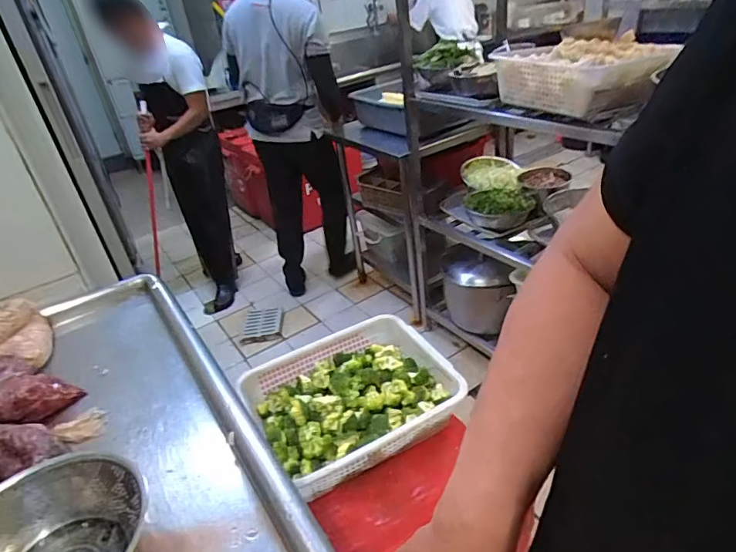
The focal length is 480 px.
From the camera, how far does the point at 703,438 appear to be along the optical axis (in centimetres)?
33.2

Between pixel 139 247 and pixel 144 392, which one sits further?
pixel 139 247

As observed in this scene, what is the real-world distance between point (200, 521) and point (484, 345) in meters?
1.33

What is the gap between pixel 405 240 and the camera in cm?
219.7

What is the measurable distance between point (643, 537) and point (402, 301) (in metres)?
1.92

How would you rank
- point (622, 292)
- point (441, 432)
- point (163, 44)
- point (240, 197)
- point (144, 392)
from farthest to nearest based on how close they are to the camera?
point (240, 197)
point (163, 44)
point (441, 432)
point (144, 392)
point (622, 292)

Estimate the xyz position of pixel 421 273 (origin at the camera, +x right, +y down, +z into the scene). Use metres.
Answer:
(0.241, -0.012, 2.164)

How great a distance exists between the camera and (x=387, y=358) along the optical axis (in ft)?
3.59

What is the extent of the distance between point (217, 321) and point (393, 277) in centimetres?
84.5

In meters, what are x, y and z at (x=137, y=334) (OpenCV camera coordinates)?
(-0.472, 0.121, 0.987)

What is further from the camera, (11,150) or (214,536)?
(11,150)

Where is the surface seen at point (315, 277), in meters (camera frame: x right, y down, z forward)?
(-0.269, 0.010, 2.455)

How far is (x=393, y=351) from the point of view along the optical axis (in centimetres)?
112.2

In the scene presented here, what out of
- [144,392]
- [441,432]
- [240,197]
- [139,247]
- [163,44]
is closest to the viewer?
[144,392]

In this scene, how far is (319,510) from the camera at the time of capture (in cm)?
88.0

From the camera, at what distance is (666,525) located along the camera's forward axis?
0.33 m

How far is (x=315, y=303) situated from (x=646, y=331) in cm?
199.6

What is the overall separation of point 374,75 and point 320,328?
4.908 ft

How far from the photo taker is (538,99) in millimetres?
1136

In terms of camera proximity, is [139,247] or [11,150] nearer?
[11,150]

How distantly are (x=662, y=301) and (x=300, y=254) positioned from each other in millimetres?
2185

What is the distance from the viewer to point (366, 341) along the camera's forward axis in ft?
3.89

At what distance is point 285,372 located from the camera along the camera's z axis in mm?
1096
